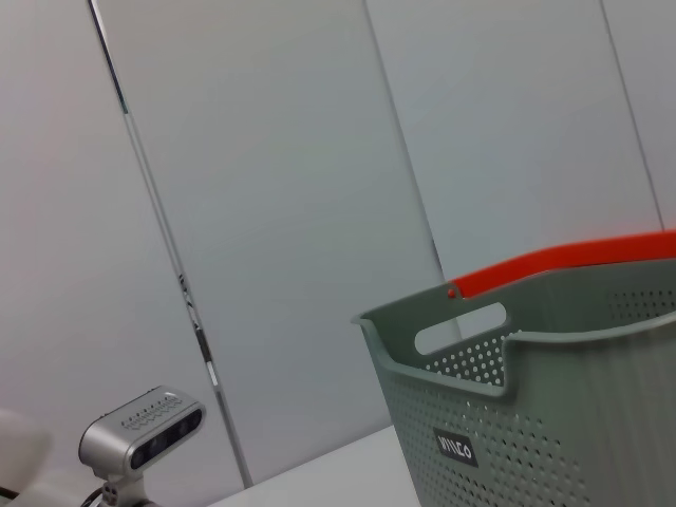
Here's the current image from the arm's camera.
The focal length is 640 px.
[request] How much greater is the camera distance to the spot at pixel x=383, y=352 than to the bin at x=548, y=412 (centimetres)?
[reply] Approximately 21.2 cm.
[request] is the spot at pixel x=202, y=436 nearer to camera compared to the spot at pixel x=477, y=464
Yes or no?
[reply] No.
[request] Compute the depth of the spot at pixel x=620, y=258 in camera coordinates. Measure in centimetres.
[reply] Approximately 61.6 cm.
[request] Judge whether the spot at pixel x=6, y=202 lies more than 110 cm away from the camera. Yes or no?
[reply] No.
